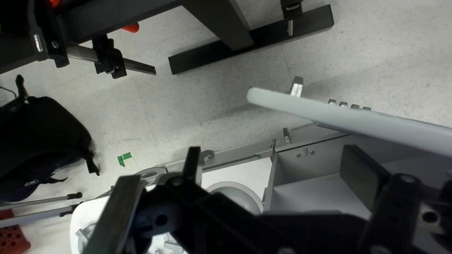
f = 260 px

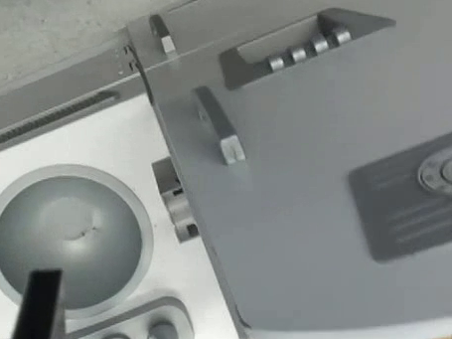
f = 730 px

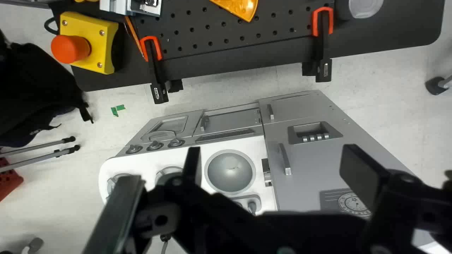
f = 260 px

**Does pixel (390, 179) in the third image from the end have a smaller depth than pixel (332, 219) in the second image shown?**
yes

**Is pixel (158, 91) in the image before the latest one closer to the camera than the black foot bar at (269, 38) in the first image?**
yes

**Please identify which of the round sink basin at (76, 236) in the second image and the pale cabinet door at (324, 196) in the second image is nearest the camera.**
the pale cabinet door

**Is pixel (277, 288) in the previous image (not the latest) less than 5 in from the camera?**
no

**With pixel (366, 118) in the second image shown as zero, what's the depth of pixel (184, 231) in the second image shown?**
about 4.3 in

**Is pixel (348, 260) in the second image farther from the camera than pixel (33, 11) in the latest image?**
no

